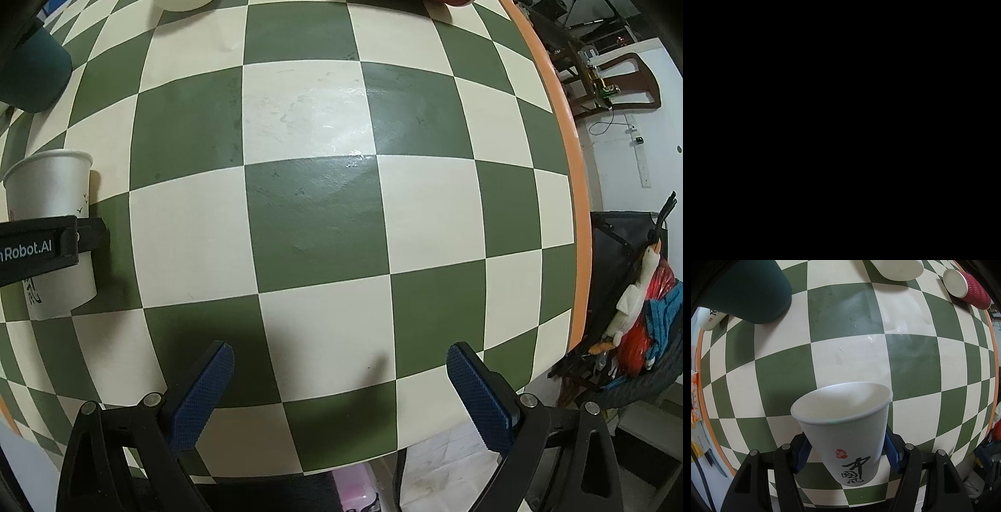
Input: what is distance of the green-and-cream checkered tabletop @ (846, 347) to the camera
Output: 12.6 cm or so.
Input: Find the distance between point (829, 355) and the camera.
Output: Roughly 12.8 cm from the viewpoint.
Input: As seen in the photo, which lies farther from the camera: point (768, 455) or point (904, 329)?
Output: Point (904, 329) lies farther out.
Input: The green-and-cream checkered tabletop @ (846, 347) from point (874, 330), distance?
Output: Approximately 3.9 cm.
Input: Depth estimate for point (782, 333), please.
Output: I'd say 12.0 cm.
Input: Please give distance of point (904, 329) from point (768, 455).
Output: ~19.1 cm
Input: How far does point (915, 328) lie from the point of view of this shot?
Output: Around 12.0 cm.
